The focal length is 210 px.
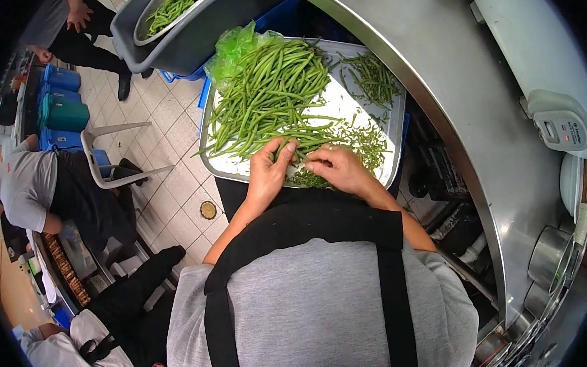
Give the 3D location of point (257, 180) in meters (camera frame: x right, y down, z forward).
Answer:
(-0.057, -0.004, 0.323)

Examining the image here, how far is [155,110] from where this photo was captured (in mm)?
1044

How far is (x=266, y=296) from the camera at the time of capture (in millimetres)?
189

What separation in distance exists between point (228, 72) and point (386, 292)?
510 mm

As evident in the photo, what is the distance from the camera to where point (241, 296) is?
19.5cm

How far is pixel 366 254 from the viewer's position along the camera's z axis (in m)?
0.202

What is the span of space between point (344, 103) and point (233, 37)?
30.5 centimetres

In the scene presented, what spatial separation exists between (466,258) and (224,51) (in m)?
1.166

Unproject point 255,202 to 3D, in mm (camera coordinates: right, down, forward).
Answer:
(-62, 31, 324)

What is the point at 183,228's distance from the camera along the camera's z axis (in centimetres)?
112.4

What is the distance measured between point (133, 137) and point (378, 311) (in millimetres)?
1572

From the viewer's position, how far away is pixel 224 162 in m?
0.463

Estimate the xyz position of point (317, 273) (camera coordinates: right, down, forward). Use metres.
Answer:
(0.025, 0.092, 0.197)

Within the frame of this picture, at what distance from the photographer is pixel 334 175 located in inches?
13.01

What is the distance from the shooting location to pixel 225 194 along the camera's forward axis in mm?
568

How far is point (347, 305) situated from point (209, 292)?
158 mm

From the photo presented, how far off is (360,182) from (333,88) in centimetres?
23.9

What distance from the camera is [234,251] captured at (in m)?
0.237
